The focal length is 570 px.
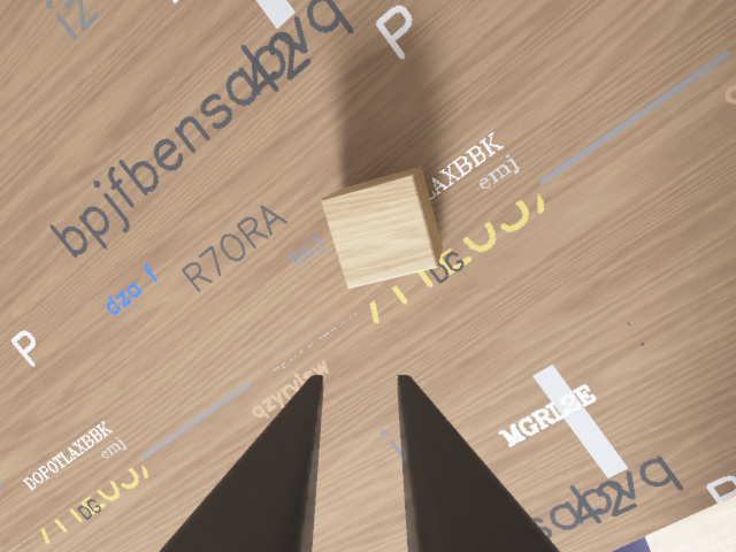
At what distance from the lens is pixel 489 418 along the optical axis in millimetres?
375

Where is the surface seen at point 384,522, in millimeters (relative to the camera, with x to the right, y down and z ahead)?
(12, 177, 411)

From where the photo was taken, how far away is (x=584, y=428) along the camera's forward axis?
36.5 centimetres

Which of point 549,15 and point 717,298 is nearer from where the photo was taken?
point 549,15

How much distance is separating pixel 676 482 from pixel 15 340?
0.471 m

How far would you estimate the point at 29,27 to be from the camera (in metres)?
0.362

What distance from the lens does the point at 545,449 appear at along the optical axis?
1.226 ft

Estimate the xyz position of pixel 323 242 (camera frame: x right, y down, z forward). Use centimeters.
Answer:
(-2.8, -2.2, 36.4)

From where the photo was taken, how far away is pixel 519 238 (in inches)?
13.45

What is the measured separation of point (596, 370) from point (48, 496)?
0.429 metres

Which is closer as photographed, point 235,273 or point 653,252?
point 653,252

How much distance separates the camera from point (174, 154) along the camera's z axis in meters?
0.366

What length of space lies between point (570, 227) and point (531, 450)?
14.9cm

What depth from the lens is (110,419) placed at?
430 millimetres

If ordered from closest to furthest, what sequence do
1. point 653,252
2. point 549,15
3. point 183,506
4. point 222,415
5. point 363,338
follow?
point 549,15, point 653,252, point 363,338, point 222,415, point 183,506

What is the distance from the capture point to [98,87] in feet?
1.194

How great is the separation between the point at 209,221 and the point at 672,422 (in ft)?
1.044
